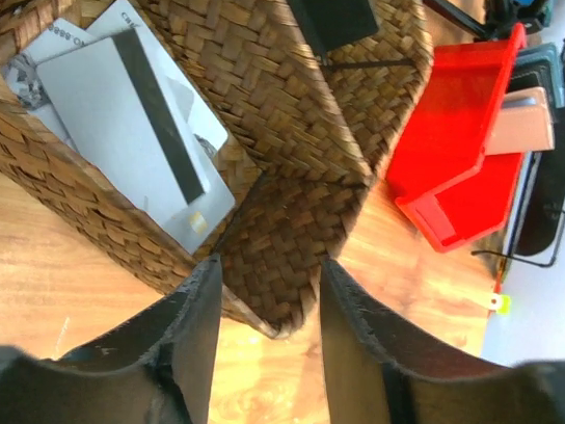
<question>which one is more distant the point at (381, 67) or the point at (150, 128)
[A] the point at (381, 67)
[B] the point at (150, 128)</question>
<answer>[A] the point at (381, 67)</answer>
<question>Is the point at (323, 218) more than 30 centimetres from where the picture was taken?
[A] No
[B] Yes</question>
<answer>[A] No</answer>
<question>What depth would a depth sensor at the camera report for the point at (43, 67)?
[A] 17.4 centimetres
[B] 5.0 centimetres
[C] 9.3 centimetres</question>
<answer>[A] 17.4 centimetres</answer>
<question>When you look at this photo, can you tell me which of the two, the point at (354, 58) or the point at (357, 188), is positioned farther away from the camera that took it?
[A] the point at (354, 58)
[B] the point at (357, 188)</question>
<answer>[A] the point at (354, 58)</answer>
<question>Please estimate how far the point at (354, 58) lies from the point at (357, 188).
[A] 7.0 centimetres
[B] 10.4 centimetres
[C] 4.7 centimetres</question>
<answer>[B] 10.4 centimetres</answer>
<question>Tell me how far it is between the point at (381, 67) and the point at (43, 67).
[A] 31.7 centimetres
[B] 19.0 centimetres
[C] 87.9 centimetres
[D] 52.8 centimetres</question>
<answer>[B] 19.0 centimetres</answer>
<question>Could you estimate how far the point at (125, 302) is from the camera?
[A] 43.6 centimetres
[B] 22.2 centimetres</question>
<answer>[B] 22.2 centimetres</answer>
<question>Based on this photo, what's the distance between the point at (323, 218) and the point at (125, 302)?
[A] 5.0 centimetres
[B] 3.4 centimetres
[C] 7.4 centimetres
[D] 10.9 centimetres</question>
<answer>[D] 10.9 centimetres</answer>
